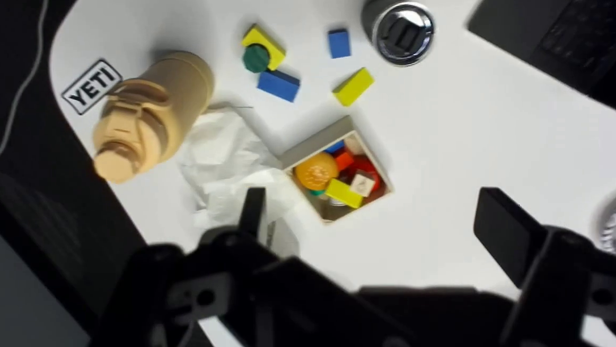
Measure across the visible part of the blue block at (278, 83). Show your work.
Real size ≈ 5.9 cm
Endpoints: (260, 76), (297, 91)
Apparent size = √((297 − 260)² + (91 − 76)²) = 40 px
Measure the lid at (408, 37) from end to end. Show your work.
Real size ≈ 7.3 cm
Endpoints: (383, 11), (425, 54)
Apparent size = √((425 − 383)² + (54 − 11)²) = 60 px
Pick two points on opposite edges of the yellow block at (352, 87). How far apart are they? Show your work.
Real size ≈ 6.2 cm
Endpoints: (338, 100), (370, 74)
Apparent size = √((370 − 338)² + (100 − 74)²) = 41 px
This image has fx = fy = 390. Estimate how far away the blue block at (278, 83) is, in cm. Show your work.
Distance = focal length × real size ÷ apparent size = 390 × 5.9 ÷ 40 = 57.5 cm
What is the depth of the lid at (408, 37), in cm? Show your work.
Distance = focal length × real size ÷ apparent size = 390 × 7.3 ÷ 60 = 47.5 cm
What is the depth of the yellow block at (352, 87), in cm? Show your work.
Distance = focal length × real size ÷ apparent size = 390 × 6.2 ÷ 41 = 59.0 cm
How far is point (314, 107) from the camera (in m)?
0.63
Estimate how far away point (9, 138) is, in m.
1.51
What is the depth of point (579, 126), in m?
0.64
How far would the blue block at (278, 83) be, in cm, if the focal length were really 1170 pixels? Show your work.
Distance = focal length × real size ÷ apparent size = 1170 × 5.9 ÷ 40 = 172.6 cm
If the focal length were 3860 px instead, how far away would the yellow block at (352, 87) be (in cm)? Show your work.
Distance = focal length × real size ÷ apparent size = 3860 × 6.2 ÷ 41 = 583.7 cm
